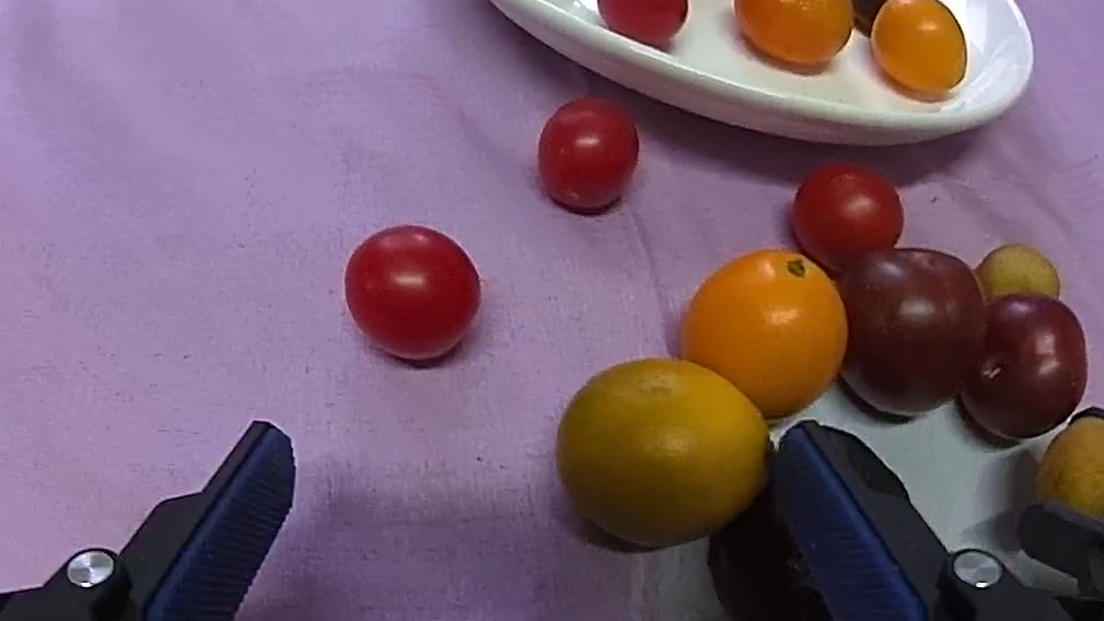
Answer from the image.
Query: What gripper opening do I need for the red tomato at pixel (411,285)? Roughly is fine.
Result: Looks like 0.03 metres.
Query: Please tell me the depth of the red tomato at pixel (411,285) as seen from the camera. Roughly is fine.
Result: The red tomato at pixel (411,285) sits about 0.14 metres away.
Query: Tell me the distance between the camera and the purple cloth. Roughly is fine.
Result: The depth is 0.17 metres.
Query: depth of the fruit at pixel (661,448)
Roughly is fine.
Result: Depth: 0.12 metres.
